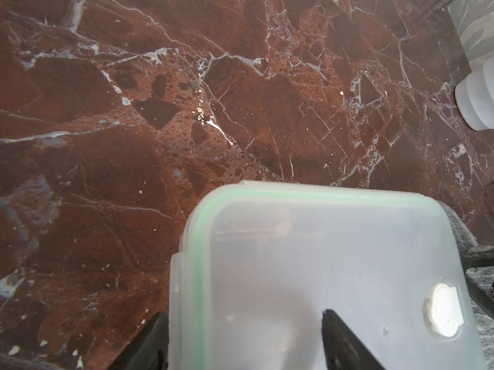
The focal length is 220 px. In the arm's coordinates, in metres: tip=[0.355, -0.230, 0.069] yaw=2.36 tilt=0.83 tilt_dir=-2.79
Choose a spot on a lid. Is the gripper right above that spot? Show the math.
Lid: at (288, 251)
Going straight down, the gripper lands at: (246, 322)
Offset right in the picture ≈ 0.017 m
Offset up in the picture ≈ 0.028 m
Picture right, in the arm's axes = (cos(yaw), sin(yaw)) = (cos(2.36), sin(2.36)) = (-0.710, 0.704)
Picture up, in the arm's axes = (-sin(yaw), cos(yaw)) = (-0.704, -0.710)
Move = offset right × picture right + offset up × picture up = 0.017 × (-0.710, 0.704) + 0.028 × (-0.704, -0.710) = (-0.032, -0.008) m
Target = tip + move = (0.355, -0.230) + (-0.032, -0.008) = (0.323, -0.238) m
Length of the move = √((-0.032)² + (-0.008)²) = 0.033 m
Lined up (within 0.02 m)? 0.033 ≥ 0.02, so no
